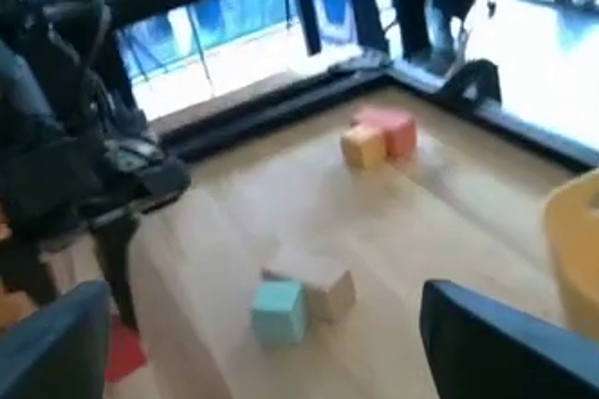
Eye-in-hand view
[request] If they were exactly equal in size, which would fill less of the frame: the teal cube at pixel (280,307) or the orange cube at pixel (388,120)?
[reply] the orange cube
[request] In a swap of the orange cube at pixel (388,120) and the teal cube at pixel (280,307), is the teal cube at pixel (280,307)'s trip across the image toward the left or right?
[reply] right
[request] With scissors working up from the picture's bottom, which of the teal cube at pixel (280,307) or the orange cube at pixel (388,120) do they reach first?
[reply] the teal cube
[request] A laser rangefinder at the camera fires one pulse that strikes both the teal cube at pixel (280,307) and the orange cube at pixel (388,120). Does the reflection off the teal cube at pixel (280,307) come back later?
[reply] no
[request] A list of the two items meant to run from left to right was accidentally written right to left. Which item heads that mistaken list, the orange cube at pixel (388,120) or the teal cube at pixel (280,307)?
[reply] the orange cube
